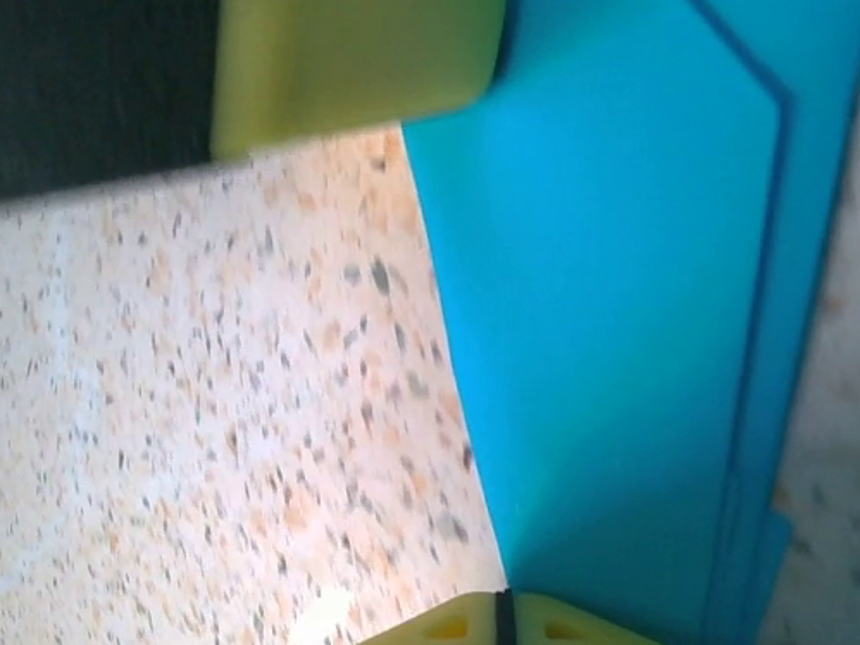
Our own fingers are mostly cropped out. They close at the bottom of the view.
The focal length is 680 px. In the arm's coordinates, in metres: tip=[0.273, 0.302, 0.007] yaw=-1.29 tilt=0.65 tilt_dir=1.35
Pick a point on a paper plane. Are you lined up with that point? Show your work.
Paper plane: at (636, 306)
Where the gripper would land if lowered straight down: (521, 625)
Error right in the image: about 0.017 m
Error up in the image: about 0.046 m
Image right, in the arm's axes = (cos(yaw), sin(yaw)) = (cos(-1.29), sin(-1.29)) = (0.277, -0.961)
Image up, in the arm's axes = (-sin(yaw), cos(yaw)) = (0.961, 0.277)
Move = error right * image right + error up * image up = 0.017 * (0.277, -0.961) + 0.046 * (0.961, 0.277) = (0.049, -0.004) m
Target = tip + move = (0.273, 0.302) + (0.049, -0.004) = (0.322, 0.298) m
Length of the move = sqrt(0.049^2 + (-0.004)^2) = 0.049 m
Lined up (within 0.02 m)? 0.049 >= 0.02, so no
